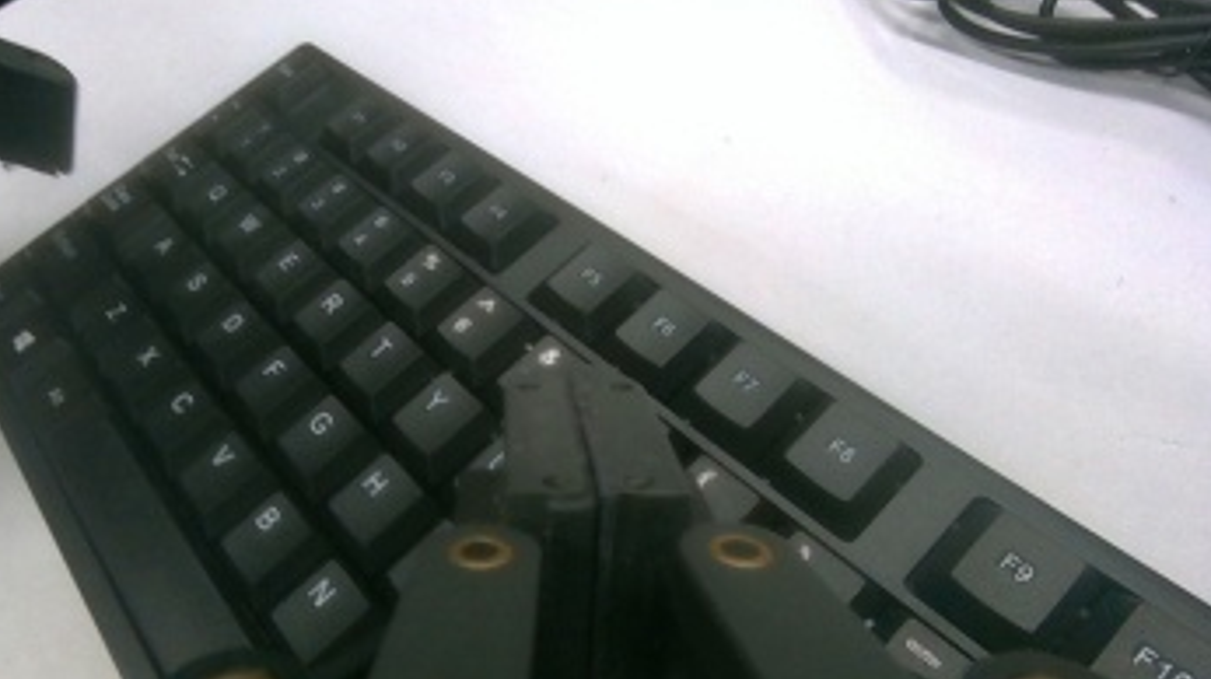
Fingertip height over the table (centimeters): 4
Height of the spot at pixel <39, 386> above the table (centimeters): 2
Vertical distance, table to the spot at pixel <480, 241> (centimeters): 2
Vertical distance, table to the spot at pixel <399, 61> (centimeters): 0
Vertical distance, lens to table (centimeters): 14
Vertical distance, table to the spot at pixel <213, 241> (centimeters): 2
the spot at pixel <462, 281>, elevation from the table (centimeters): 2
